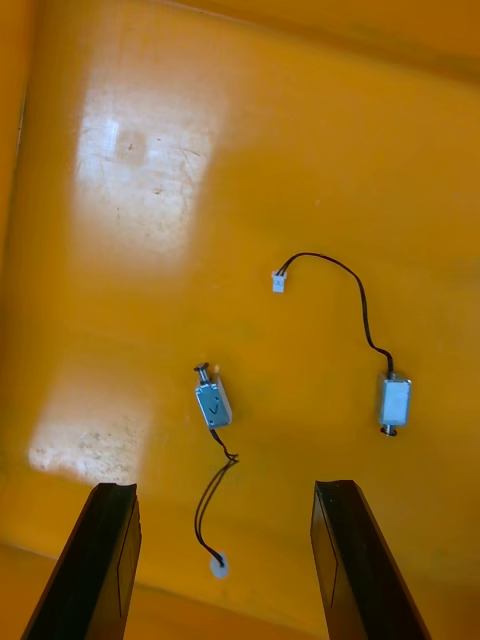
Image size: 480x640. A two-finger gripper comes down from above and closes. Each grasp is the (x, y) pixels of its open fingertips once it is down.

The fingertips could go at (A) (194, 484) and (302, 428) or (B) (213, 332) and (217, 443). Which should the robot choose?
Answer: B

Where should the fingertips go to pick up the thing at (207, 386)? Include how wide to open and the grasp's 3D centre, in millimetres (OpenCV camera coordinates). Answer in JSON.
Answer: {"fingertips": [[178, 399], [248, 379]], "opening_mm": 34, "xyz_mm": [-8, 36, 178]}

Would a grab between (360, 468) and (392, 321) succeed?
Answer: Yes

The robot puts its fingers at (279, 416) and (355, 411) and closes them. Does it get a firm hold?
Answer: No

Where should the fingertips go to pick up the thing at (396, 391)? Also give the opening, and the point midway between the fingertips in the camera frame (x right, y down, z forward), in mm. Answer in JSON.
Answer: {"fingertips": [[350, 399], [428, 401]], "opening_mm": 34, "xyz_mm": [70, 40, 173]}

